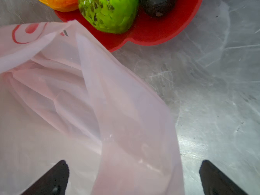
[request] Hey, is the green black-flecked fruit at (108, 4) within 60 mm of your fingertips right now? Write 1 for yes and 0 for no.
[reply] 0
